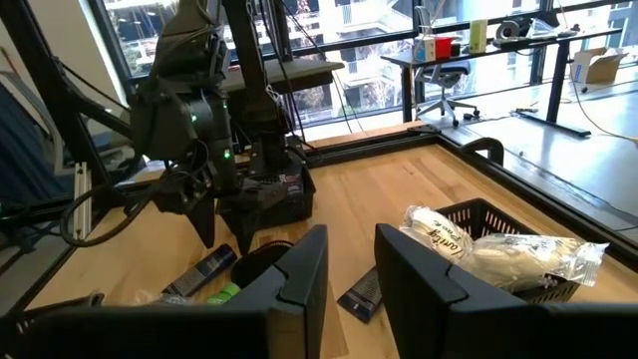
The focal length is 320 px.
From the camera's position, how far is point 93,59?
290.7cm

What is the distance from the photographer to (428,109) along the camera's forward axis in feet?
11.11

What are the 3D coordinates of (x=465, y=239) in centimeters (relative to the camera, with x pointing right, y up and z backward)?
(14.8, -6.4, -34.2)

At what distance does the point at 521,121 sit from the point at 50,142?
13.410ft

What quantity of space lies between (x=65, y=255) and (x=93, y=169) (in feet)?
0.59

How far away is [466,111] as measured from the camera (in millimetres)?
3435

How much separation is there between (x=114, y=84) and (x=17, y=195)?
1266mm

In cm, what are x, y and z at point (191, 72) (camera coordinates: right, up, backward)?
(-15.0, 12.1, -36.3)

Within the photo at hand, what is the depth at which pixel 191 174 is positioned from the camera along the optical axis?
1.182 ft

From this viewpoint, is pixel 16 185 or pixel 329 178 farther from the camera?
pixel 16 185

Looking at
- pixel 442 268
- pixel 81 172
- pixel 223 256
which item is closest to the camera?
pixel 442 268

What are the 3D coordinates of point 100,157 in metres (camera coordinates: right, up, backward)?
(-0.449, 0.045, -0.638)

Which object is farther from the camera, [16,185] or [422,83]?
[422,83]

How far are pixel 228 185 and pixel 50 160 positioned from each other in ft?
9.87

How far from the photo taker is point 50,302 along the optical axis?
1.395 feet

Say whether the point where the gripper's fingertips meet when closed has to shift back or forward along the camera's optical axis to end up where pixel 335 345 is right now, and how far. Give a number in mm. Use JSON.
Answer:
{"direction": "forward", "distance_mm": 205}

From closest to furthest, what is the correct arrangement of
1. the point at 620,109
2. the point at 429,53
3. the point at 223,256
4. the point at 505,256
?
the point at 505,256, the point at 223,256, the point at 429,53, the point at 620,109

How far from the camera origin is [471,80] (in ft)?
11.59

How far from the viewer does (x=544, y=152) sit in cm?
242.7

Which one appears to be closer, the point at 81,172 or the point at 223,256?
the point at 223,256

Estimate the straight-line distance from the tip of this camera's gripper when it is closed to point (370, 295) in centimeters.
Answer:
26.9

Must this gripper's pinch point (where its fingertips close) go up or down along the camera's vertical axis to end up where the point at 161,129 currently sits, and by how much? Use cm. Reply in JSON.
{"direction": "up", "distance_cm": 6.9}

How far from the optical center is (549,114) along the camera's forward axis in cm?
287.1

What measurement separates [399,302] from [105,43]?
386.0 centimetres

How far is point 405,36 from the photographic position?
3.44 metres

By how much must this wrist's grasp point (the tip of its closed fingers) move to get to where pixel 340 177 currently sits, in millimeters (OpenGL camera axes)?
(20, 23, -544)

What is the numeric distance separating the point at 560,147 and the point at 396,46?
186.8 cm
